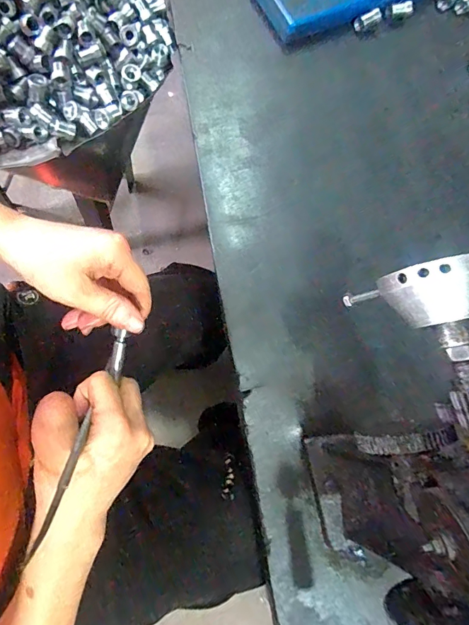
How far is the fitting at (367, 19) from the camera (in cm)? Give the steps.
Opposite edges: (353, 28), (382, 13)
Real span ≈ 3.8 cm
Span in pixels = sqrt((382 - 353)^2 + (28 - 13)^2) = 33 px
Focal length ≈ 410 px
Distance from the camera = focal length * real span / span in pixels = 410 * 3.8 / 33 = 47.2 cm
